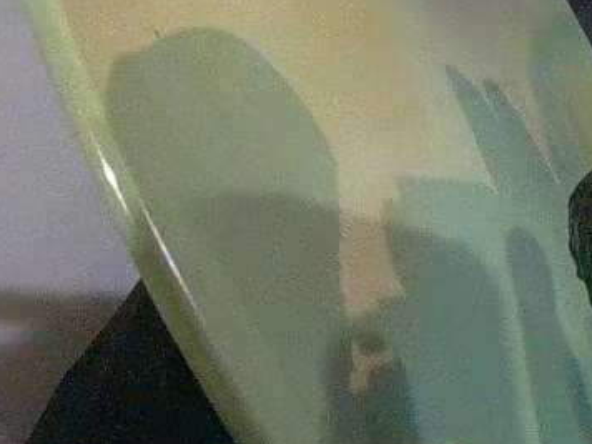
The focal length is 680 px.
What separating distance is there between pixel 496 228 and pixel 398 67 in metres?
0.040

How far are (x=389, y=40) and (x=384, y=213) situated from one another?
0.046 meters

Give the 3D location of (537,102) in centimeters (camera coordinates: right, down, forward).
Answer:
(7.1, -3.5, 19.0)

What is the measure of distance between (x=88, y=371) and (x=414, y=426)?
0.045m

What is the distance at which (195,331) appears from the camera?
6.3 centimetres

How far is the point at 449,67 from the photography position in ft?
0.508

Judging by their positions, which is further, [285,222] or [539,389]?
[539,389]

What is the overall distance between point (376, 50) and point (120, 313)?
0.254ft

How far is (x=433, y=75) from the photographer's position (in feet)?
0.481

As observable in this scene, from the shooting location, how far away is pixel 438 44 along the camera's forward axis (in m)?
0.155

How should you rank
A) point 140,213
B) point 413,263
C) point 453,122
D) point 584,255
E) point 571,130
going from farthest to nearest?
point 571,130 > point 453,122 > point 413,263 > point 584,255 > point 140,213

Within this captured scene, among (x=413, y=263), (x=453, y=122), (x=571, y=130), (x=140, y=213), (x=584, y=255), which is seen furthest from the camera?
(x=571, y=130)

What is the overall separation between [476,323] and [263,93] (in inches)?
2.21

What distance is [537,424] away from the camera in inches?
4.74

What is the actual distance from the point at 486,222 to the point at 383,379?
5.7cm

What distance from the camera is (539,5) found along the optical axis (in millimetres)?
203

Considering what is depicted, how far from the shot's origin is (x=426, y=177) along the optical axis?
12.5 centimetres

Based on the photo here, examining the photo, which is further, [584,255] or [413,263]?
[413,263]

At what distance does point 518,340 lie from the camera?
127mm

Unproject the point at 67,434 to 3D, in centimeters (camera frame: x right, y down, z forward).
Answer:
(-2.1, 2.0, 6.7)

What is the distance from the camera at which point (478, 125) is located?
154 millimetres

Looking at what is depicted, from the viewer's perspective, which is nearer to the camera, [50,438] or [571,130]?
[50,438]

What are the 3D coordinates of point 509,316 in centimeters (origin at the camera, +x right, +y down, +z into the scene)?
(4.1, 1.8, 12.8)
